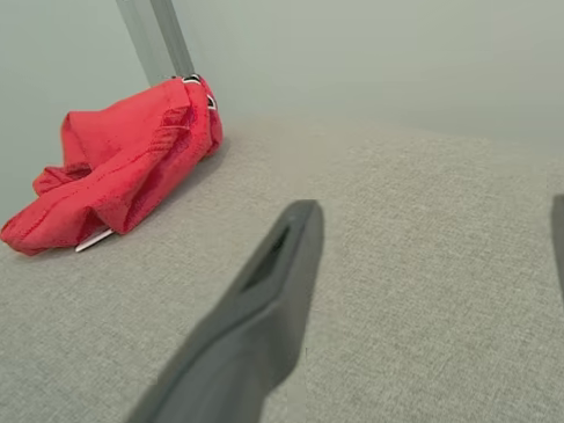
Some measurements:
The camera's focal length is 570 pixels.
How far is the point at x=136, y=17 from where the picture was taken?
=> 107.2 centimeters
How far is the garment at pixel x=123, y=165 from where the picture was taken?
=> 44.3 centimeters
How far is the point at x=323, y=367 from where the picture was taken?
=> 27.3 centimeters
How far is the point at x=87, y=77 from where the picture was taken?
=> 102.8 centimeters
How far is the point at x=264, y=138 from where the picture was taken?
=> 53.4 centimeters
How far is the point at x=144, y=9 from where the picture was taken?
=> 108.0 centimeters
